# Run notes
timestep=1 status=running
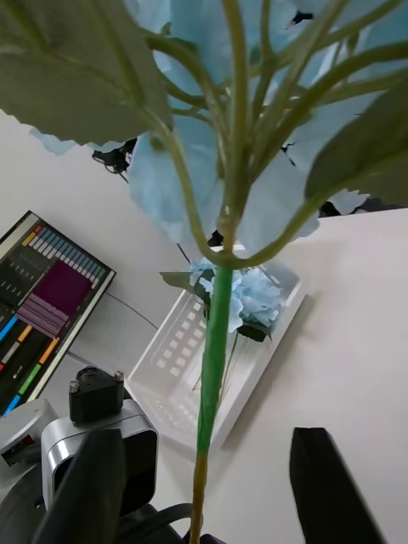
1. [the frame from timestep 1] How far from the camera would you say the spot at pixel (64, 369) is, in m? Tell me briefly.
I'd say 2.07 m.
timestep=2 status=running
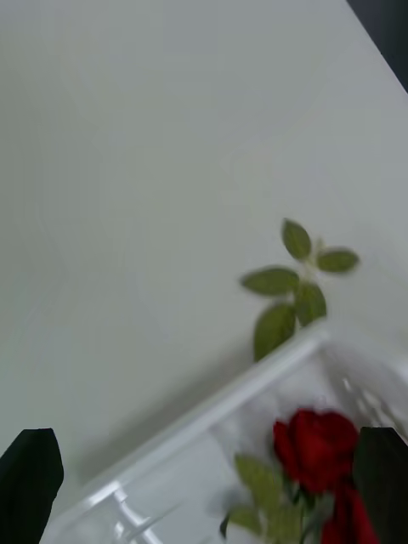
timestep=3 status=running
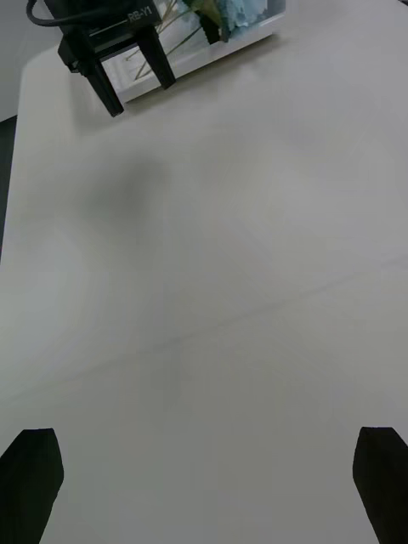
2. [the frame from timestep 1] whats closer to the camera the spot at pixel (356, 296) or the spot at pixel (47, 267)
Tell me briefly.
The spot at pixel (356, 296) is the nearer one.
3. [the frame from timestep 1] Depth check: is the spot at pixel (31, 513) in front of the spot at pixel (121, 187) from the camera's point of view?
Yep.
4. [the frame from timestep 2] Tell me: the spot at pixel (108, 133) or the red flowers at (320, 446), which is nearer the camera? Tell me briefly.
The red flowers at (320, 446), it seems.
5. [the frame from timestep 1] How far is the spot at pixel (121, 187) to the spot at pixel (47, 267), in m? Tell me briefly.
I'd say 0.68 m.
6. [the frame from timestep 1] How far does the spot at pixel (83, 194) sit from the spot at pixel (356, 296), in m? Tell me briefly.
Approximately 1.90 m.
